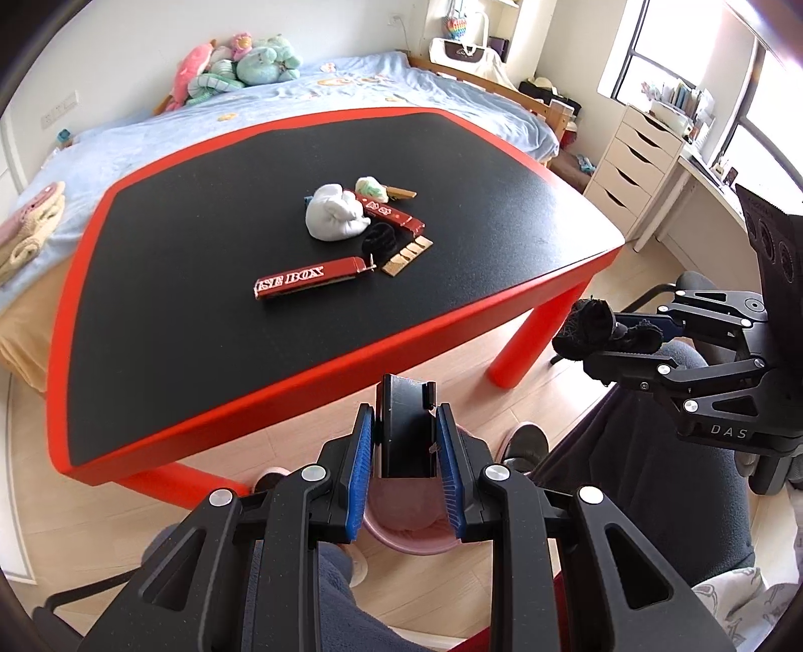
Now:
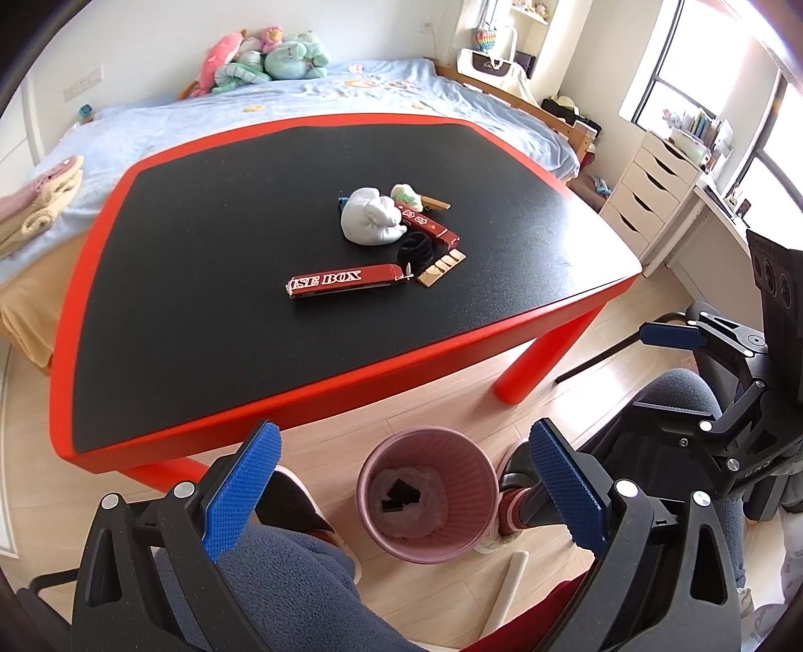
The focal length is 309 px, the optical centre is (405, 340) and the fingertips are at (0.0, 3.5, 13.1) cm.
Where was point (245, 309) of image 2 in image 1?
[218, 315]
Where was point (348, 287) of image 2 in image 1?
[311, 284]
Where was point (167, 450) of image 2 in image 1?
[155, 455]
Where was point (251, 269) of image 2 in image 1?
[223, 275]
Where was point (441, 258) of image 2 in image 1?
[406, 246]
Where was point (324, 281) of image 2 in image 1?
[288, 280]
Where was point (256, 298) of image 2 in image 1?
[228, 302]
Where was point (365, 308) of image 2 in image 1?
[331, 303]
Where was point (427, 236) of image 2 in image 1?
[390, 226]
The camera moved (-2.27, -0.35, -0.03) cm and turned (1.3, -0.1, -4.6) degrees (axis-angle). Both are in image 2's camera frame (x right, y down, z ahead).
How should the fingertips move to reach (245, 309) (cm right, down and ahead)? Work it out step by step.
Match in image 1: (218, 315)
Lens distortion: too large to triangulate
Estimated depth: about 20.5 cm
Right of the camera: about -11.8 cm
Down from the camera: about -2.2 cm
Offset = (right, down, depth) - fingertips = (-11.8, -2.2, 20.5) - (0.0, 3.5, 13.1) = (-11.8, -5.7, 7.4) cm
Is that point where the fingertips would close? no
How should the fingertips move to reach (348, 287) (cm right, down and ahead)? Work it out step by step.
Match in image 1: (311, 284)
Lens distortion: small
Without the rotation = (311, 284) rotated by (-1.3, 0.1, 4.6) degrees = (316, 284)
Parallax in x = 316 - 348 = -32 px
Pixels from centre = 316 - 405 = -89 px
Depth = (focal length * move right - pixels from centre * move ahead) / parallax = (309 * (-2.27) - (-89) * (-0.03)) / (-32) = (-701.43 - 2.67) / (-32) = -704.1 / (-32) = 22.0 cm
Right of the camera = (x - centre x) * depth / focal length = (348 - 405) * 22.0 / 309 = -4.1 cm
Down from the camera = (y - centre y) * depth / focal length = (287 - 340) * 22.0 / 309 = -3.8 cm
Offset = (right, down, depth) - fingertips = (-4.1, -3.8, 22.0) - (0.0, 3.5, 13.1) = (-4.1, -7.3, 8.9) cm
Is that point where the fingertips would close? no
